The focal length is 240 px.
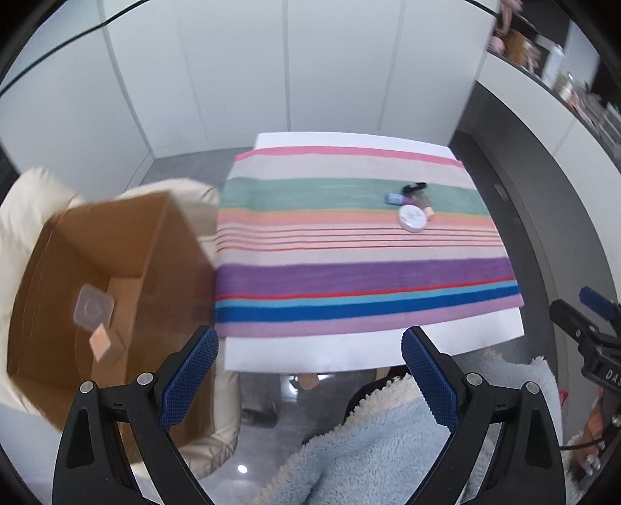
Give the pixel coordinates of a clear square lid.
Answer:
(92, 309)

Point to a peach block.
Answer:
(101, 344)

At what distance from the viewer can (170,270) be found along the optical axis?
21.8cm

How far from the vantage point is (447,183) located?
48.7 cm

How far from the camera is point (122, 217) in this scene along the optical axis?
0.242 meters

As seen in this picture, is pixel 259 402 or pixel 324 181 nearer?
pixel 324 181

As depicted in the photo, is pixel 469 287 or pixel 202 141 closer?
pixel 469 287

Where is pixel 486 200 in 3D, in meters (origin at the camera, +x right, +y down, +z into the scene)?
(1.067, -0.377, 1.109)

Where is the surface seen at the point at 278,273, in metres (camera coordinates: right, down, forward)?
(-0.048, 0.017, 0.371)

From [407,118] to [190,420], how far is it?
140.0 cm

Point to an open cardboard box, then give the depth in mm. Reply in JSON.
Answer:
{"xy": [116, 279], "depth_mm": 393}

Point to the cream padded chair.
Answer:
[23, 209]

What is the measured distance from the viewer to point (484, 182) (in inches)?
46.62

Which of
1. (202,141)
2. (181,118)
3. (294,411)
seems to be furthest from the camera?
(202,141)

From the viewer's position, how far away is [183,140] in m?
1.137

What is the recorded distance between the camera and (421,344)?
0.304 ft

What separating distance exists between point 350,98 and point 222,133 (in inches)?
27.81

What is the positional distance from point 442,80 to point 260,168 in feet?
3.425

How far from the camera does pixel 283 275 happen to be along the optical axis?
0.369 m

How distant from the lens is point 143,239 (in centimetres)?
28.6

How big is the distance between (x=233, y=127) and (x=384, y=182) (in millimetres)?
1018
